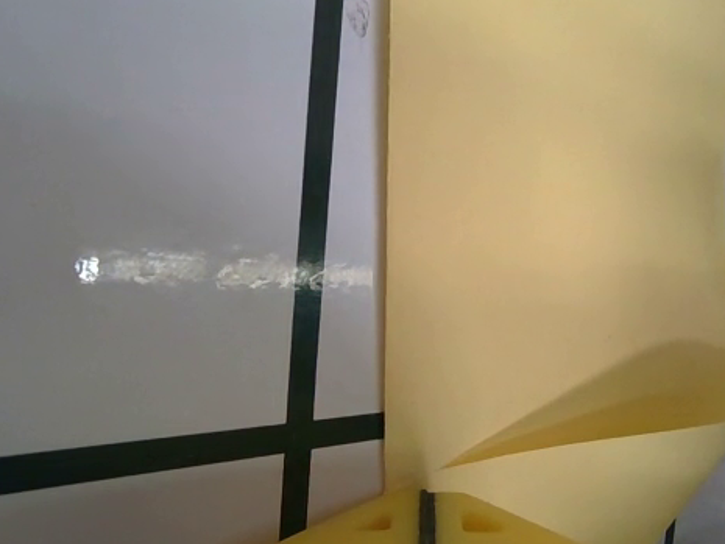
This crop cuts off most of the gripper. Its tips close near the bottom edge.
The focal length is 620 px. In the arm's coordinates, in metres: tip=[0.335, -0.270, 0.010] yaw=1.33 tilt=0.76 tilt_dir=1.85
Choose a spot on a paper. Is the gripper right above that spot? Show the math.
Paper: pixel (562, 201)
Where the gripper would land: (415, 516)
Offset right in the image: about 0.031 m
Offset up in the image: about 0.050 m
Image right, in the arm's axes = (cos(yaw), sin(yaw)) = (cos(1.33), sin(1.33)) = (0.238, 0.971)
Image up, in the arm's axes = (-sin(yaw), cos(yaw)) = (-0.971, 0.238)
Move = offset right * image right + offset up * image up = 0.031 * (0.238, 0.971) + 0.050 * (-0.971, 0.238) = (-0.041, 0.042) m
Goal = tip + move = (0.335, -0.270) + (-0.041, 0.042) = (0.294, -0.228) m
Length of the move = sqrt((-0.041)^2 + 0.042^2) = 0.059 m
Lined up (within 0.02 m)? 0.059 >= 0.02, so no
